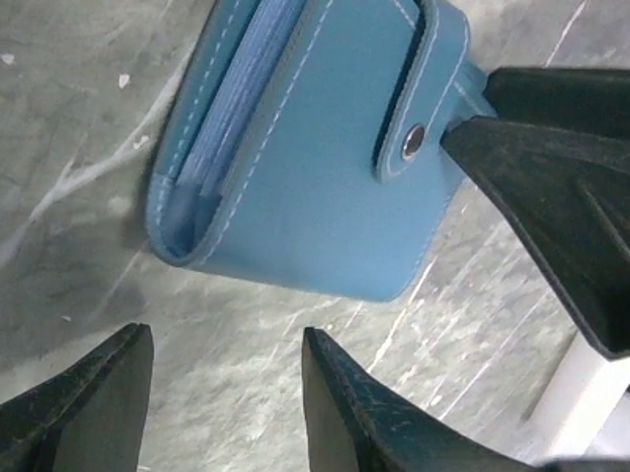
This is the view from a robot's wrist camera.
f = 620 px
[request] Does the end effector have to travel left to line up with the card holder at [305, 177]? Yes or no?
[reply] No.
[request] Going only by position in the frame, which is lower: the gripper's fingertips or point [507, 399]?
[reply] Point [507, 399].
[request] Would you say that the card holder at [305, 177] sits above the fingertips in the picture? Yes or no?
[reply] Yes.
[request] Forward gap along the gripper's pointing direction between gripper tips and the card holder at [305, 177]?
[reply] 0.025 m.
